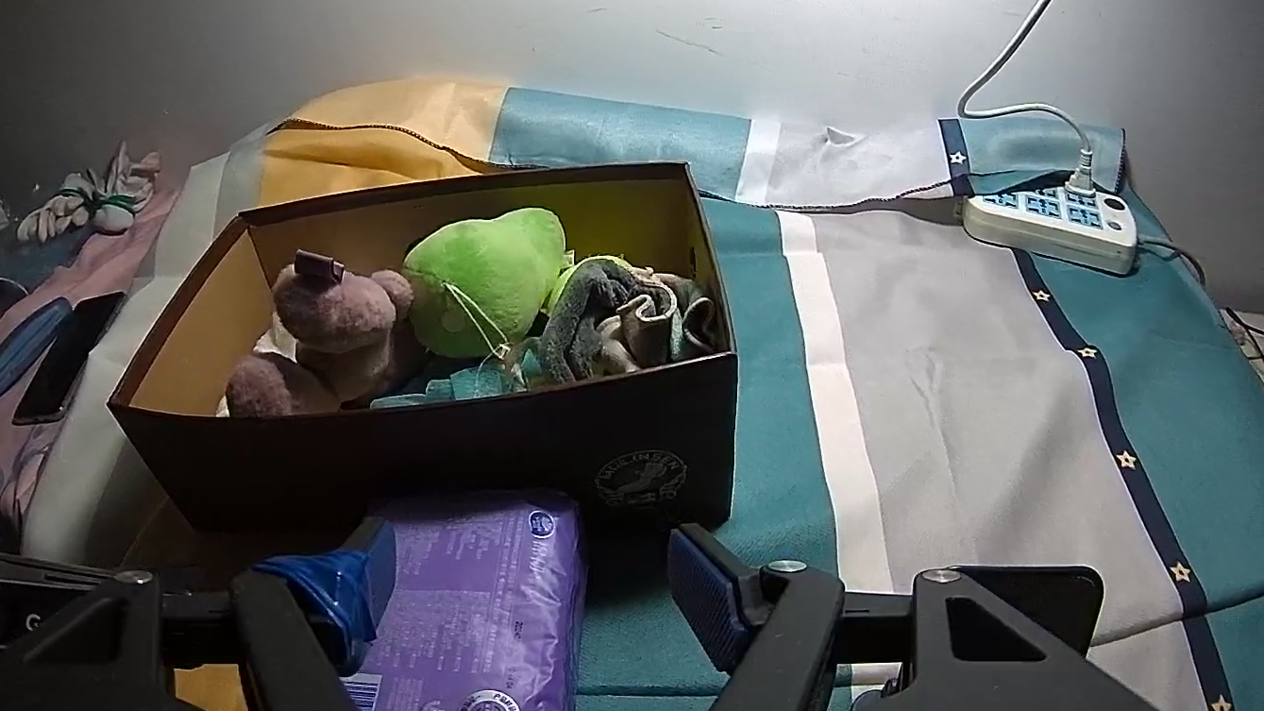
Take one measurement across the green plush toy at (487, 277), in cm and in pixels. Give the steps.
Physical size ≈ 7.4 cm
Opposite edges: (475, 219), (501, 346)
Apparent size = √((501 − 475)² + (346 − 219)²) = 130 px
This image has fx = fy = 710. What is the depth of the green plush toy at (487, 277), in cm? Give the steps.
Depth = focal length × physical size ÷ apparent size = 710 × 7.4 ÷ 130 = 40.4 cm
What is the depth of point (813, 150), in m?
0.605
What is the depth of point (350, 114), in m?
0.641
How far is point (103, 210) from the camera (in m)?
0.760
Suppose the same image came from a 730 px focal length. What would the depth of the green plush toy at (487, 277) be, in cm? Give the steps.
Depth = focal length × physical size ÷ apparent size = 730 × 7.4 ÷ 130 = 41.6 cm
